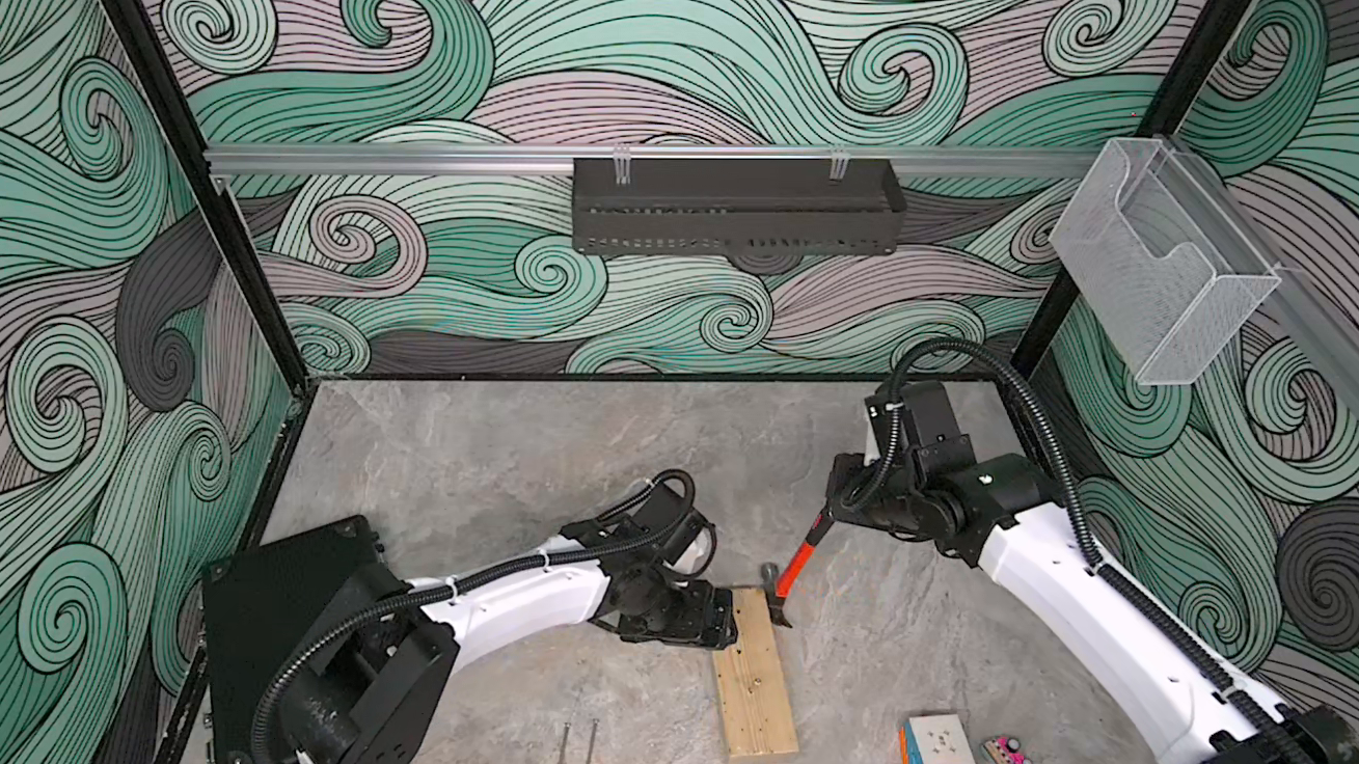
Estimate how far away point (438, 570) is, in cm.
100.5
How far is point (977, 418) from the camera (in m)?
1.173
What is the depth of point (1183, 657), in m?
0.451
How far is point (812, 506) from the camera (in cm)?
107.8
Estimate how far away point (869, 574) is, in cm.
100.6
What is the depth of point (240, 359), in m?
1.103
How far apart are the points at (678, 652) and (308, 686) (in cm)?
52.7
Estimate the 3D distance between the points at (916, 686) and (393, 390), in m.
0.875
